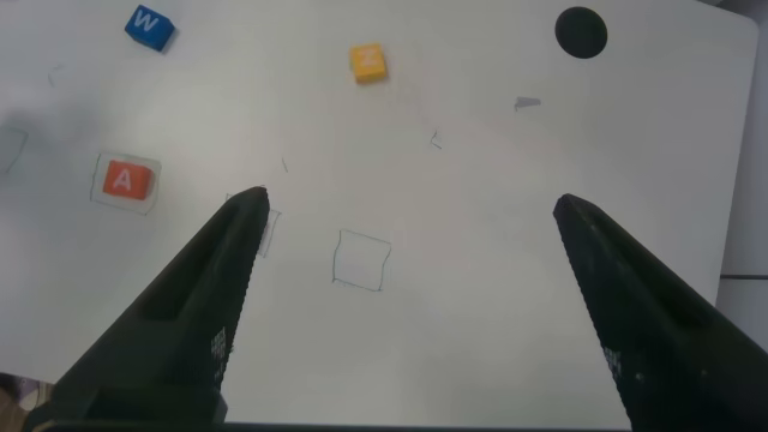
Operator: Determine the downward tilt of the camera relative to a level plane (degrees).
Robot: 81°.
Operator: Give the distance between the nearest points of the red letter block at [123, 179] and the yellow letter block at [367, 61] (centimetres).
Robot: 21 cm.
